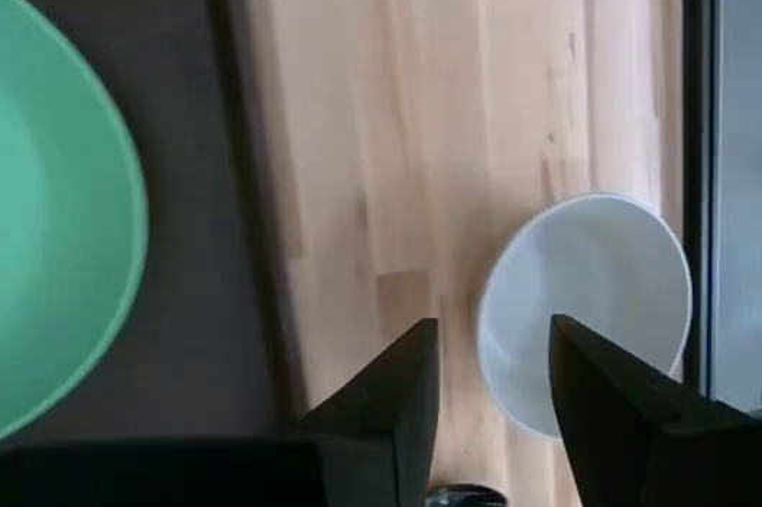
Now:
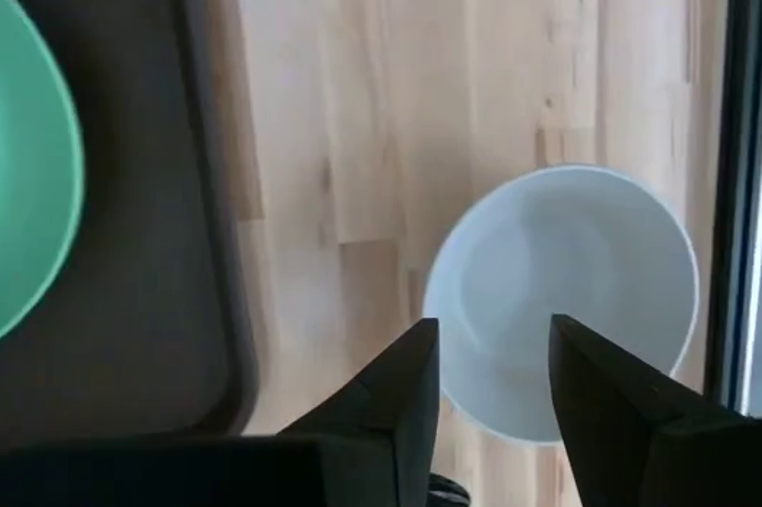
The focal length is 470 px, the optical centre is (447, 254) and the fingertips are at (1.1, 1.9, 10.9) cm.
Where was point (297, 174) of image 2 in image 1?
[335, 212]
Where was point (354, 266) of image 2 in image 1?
[391, 295]
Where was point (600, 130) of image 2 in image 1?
[593, 160]
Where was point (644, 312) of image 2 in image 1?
[643, 315]
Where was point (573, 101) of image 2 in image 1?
[570, 136]
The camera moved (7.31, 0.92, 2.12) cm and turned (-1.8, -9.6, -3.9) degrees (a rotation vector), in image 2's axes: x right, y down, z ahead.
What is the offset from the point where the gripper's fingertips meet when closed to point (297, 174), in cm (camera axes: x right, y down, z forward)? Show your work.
Same point in image 1: (335, 212)
Lens distortion: small
With the camera's turn undone = (335, 212) rotated by (1.8, 9.6, 3.9) degrees = (419, 194)
Disparity in x = 419 - 297 = 122 px
Pixels from centre = 419 - 447 = -28 px
Depth = (focal length × move right - pixels from centre × move ahead) / disparity = (470 × 7.31 - (-28) × 2.12) / 122 = (3435.7 - (-59.36)) / 122 = 3495.06 / 122 = 28.6 cm
Right of the camera = (x - centre x) × depth / focal length = (297 - 447) × 28.6 / 470 = -9.1 cm
Down from the camera = (y - centre y) × depth / focal length = (174 - 254) × 28.6 / 470 = -4.9 cm
From the fingertips = (right, down, depth) - fingertips = (-9.1, -4.9, 28.6) - (1.1, 1.9, 10.9) = (-10.2, -6.8, 17.7) cm
Is that point where the fingertips would close? no
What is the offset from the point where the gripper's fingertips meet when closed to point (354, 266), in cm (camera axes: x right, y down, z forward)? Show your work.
Same point in image 1: (391, 295)
Lens distortion: small
With the camera's turn undone = (391, 295) rotated by (1.8, 9.6, 3.9) degrees = (468, 279)
Disparity in x = 468 - 354 = 114 px
Pixels from centre = 468 - 447 = 21 px
Depth = (focal length × move right - pixels from centre × move ahead) / disparity = (470 × 7.31 - 21 × 2.12) / 114 = (3435.7 - 44.52) / 114 = 3391.18 / 114 = 29.7 cm
Right of the camera = (x - centre x) × depth / focal length = (354 - 447) × 29.7 / 470 = -5.9 cm
Down from the camera = (y - centre y) × depth / focal length = (266 - 254) × 29.7 / 470 = 0.8 cm
From the fingertips = (right, down, depth) - fingertips = (-5.9, 0.8, 29.7) - (1.1, 1.9, 10.9) = (-7.0, -1.1, 18.8) cm
Is that point where the fingertips would close? no
